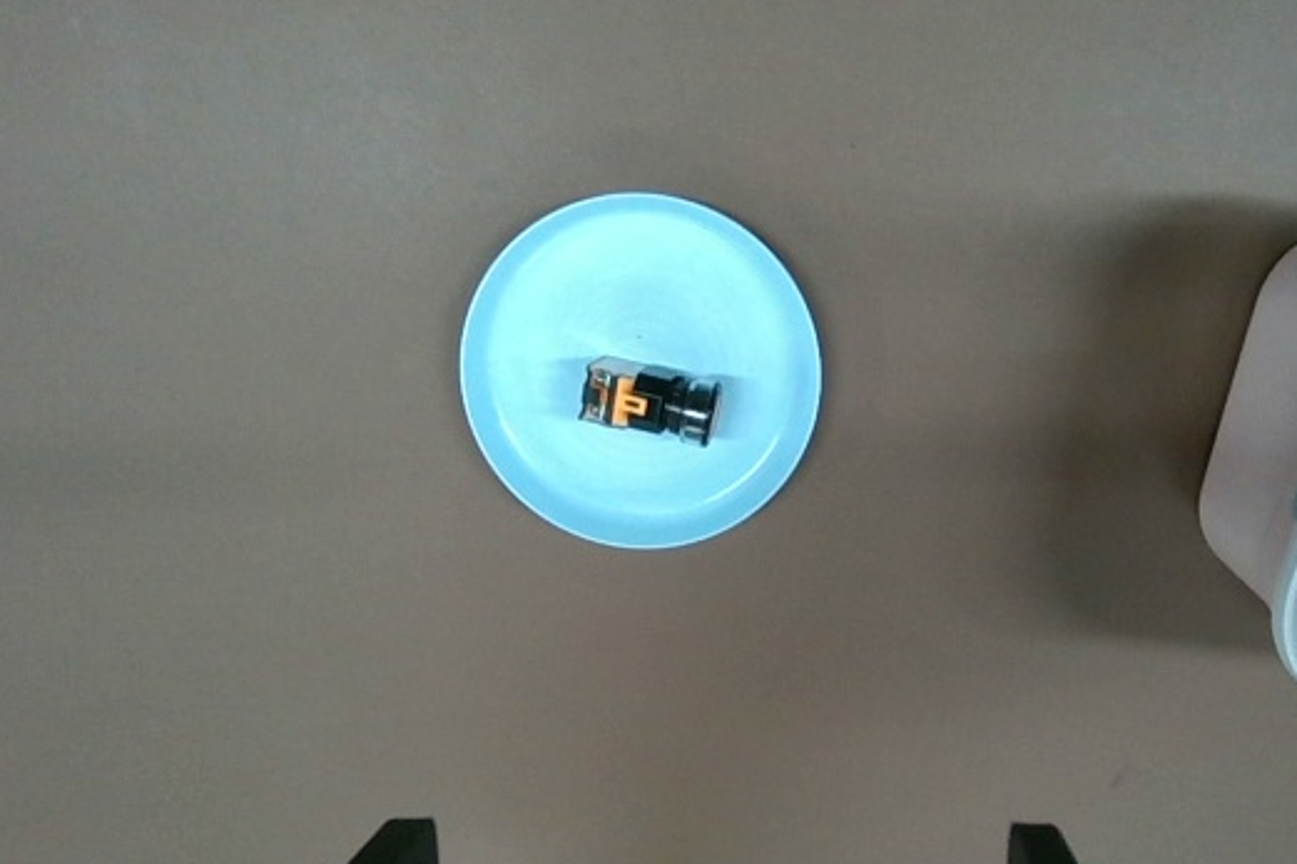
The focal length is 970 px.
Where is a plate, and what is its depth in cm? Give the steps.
Pixel: (641, 277)
Edge pixels: (512, 242), (769, 499)
Size in pixels = √((769 - 512)² + (499 - 242)²) = 363 px
Physical size ≈ 18.6 cm
Depth = focal length × physical size / size in pixels = 970 × 18.6 / 363 = 49.7 cm
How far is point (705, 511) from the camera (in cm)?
53.3
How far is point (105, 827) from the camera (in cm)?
58.7
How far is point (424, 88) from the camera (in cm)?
46.5
